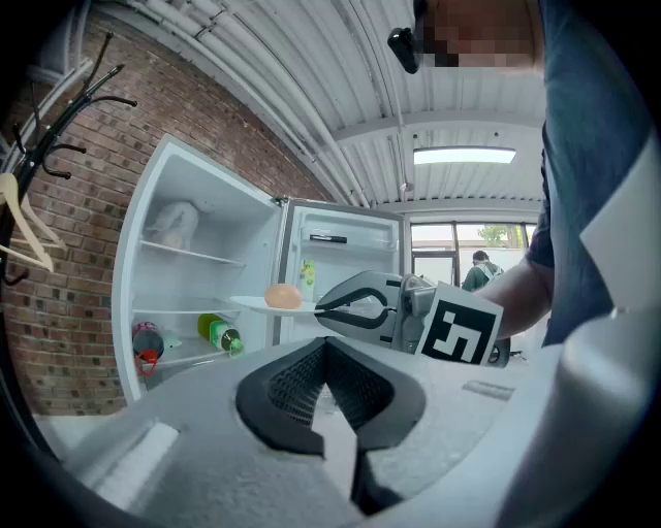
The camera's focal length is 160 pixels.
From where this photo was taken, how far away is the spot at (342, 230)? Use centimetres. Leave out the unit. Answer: 57.6
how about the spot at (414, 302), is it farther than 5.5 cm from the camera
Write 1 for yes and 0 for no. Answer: 1
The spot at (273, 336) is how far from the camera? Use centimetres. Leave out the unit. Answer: 50.8
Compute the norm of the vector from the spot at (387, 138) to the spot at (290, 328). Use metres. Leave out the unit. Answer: 2.271
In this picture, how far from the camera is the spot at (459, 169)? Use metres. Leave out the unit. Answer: 1.809
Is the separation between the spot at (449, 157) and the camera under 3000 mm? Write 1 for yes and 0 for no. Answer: 1
